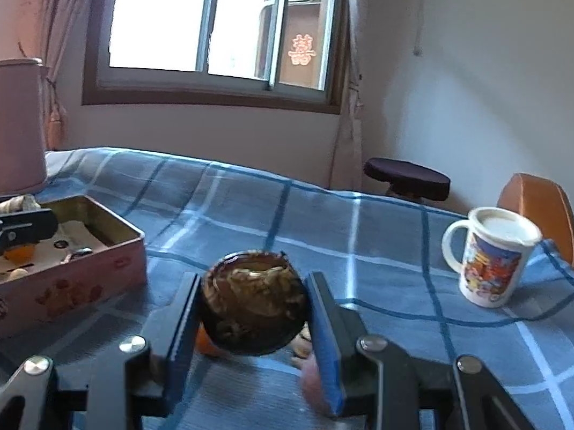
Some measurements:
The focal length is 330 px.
[request] To push the pink kettle away from the dark brown wrinkled fruit at pixel (255, 299), should I put my hand on the left or right side of the pink kettle, as seen from the camera?
[reply] Right.
[request] Which image direction, right or left, takes a centred tool away from the pink kettle?
[reply] Right.
[request] Using screen coordinates where y increases downward, is the dy needed to move a cursor from the pink kettle to the dark brown wrinkled fruit at pixel (255, 299) negative or positive?
[reply] Positive.
